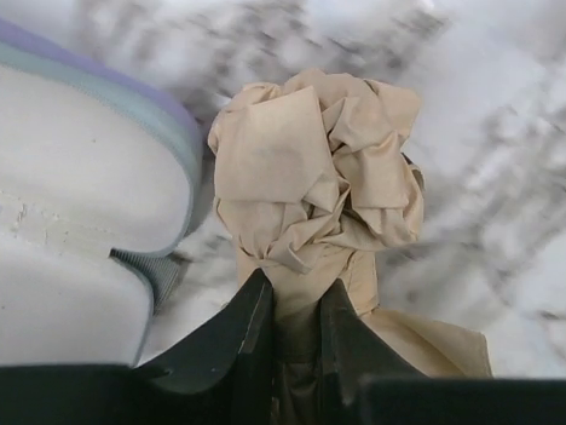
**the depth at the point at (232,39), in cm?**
18.3 cm

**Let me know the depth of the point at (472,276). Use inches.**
7.9 in

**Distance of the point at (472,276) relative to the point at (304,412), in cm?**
11.6 cm

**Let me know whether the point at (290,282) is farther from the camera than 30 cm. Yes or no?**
no

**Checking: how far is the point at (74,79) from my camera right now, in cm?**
14.3 cm

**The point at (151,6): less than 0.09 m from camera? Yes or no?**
no

